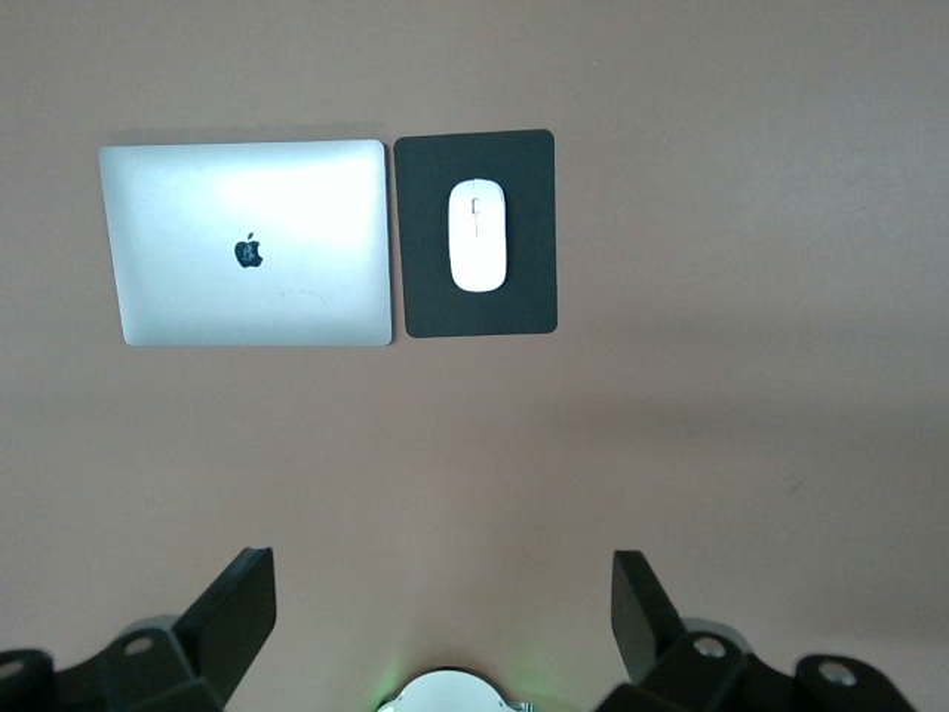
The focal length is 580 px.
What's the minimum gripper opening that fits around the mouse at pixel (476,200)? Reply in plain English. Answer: The mouse at pixel (476,200) measures 5.8 centimetres across.
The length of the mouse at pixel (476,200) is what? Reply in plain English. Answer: Tip to tip, the mouse at pixel (476,200) measures about 11.2 centimetres.
